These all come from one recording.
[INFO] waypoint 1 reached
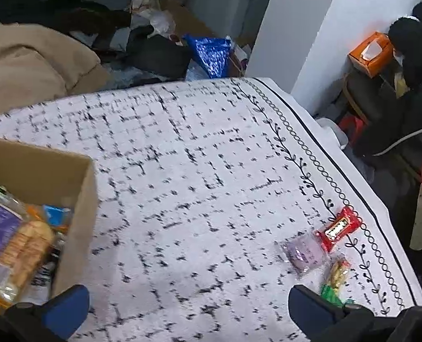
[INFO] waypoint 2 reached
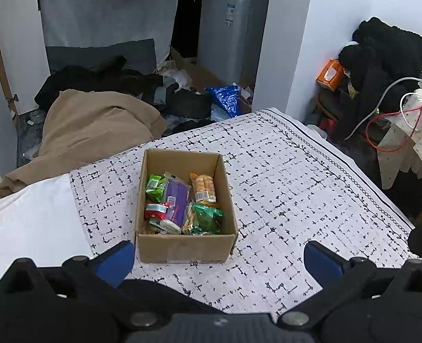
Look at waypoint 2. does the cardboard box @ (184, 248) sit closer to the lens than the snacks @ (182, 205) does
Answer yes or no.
Yes
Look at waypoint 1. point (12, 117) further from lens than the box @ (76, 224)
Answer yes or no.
Yes
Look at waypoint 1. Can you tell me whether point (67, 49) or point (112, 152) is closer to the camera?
Point (112, 152)
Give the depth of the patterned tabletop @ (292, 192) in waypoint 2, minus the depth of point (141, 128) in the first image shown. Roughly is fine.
159 mm
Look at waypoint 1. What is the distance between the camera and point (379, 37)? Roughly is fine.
780 mm
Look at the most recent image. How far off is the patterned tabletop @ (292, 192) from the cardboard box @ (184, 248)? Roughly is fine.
303 mm
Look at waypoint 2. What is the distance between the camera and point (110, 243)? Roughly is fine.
448 mm
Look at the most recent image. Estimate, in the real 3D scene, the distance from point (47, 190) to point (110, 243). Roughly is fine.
235 mm
